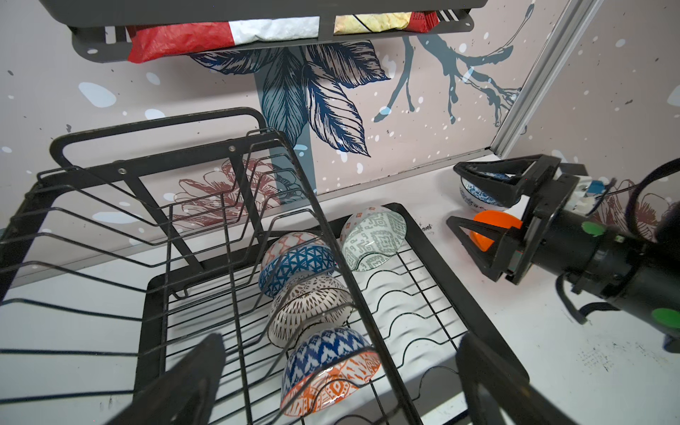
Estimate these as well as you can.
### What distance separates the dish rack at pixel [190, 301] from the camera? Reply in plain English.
From where the picture was taken, the dish rack at pixel [190, 301] is about 36.9 cm away.

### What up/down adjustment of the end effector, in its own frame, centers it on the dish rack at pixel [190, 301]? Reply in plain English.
For the arm to point straight at the dish rack at pixel [190, 301], its up/down shift in the gripper's frame is 20.0 cm down.

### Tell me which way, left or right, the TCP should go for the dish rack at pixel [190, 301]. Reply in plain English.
To bring the tool in line with the dish rack at pixel [190, 301], nudge it left.

